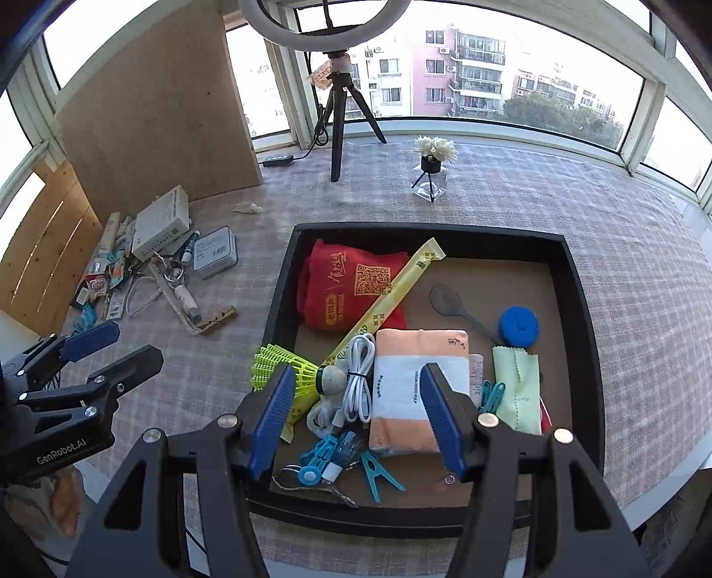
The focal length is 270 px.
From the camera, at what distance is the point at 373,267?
285mm

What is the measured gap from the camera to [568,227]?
33.9 centimetres

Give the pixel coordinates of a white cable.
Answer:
(358, 378)

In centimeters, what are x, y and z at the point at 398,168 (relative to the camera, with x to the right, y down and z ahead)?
(7.2, -22.2, 43.6)

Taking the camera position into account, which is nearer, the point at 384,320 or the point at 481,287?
the point at 384,320

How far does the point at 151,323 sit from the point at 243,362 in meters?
0.198

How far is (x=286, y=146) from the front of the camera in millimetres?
518

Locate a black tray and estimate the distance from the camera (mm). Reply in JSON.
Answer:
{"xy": [285, 276], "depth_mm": 292}

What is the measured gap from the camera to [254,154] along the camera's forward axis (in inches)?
16.69

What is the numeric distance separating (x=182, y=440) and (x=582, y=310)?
1.141 feet

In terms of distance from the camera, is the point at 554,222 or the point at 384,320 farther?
the point at 554,222

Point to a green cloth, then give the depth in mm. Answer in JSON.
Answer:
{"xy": [518, 389], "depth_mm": 226}

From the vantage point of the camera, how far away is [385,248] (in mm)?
329

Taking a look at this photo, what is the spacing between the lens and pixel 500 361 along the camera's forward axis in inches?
9.73

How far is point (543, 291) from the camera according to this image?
291 millimetres

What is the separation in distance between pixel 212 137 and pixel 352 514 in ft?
1.884

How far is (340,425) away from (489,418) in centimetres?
17.5

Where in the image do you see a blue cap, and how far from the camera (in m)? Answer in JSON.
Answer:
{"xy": [517, 325], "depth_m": 0.262}

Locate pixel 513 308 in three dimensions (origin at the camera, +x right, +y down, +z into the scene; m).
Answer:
(0.176, 0.013, 0.272)

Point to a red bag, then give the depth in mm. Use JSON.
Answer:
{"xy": [351, 282], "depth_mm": 274}

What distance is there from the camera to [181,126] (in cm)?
35.3

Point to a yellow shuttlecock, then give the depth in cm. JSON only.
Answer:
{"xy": [303, 370], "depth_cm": 22.7}

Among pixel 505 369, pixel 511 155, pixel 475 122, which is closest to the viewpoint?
pixel 505 369
